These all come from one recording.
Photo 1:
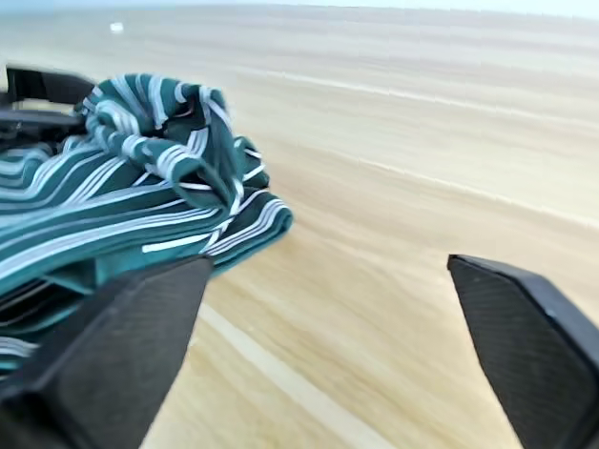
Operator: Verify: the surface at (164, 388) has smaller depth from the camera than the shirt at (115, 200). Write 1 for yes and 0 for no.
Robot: 1
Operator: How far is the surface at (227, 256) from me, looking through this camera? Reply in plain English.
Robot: The depth is 14.6 centimeters.
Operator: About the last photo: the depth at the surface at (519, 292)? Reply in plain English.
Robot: Around 6.4 centimeters.
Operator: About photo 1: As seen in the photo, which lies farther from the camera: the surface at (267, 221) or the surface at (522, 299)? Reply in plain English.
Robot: The surface at (267, 221) sits farther back.
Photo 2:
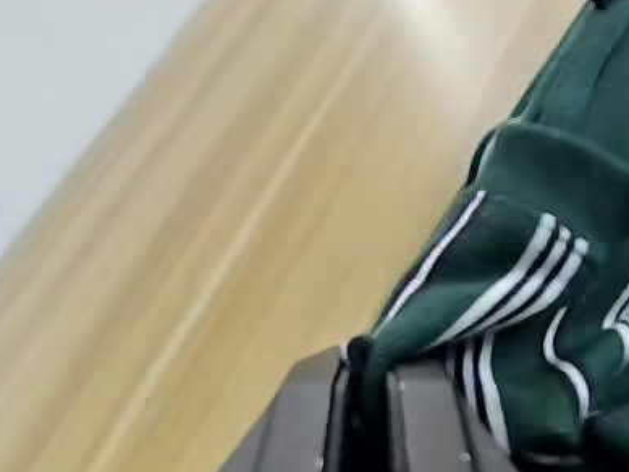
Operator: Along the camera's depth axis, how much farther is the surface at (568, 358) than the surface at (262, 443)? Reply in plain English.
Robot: Close to 2.5 centimeters.
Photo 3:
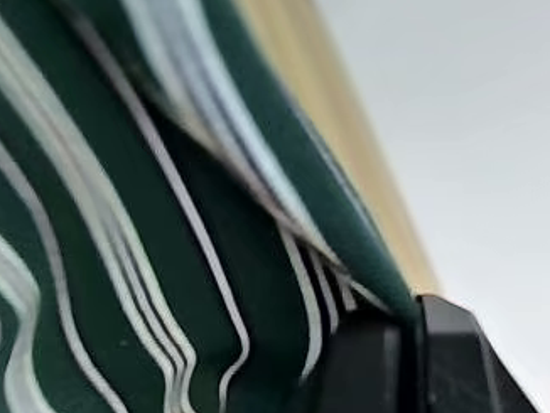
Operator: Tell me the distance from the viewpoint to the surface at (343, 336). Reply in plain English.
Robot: Estimated at 7.0 centimeters.
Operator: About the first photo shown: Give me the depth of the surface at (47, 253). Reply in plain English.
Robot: I'd estimate 12.1 centimeters.
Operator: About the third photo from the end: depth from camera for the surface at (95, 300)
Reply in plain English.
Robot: I'd estimate 6.1 centimeters.
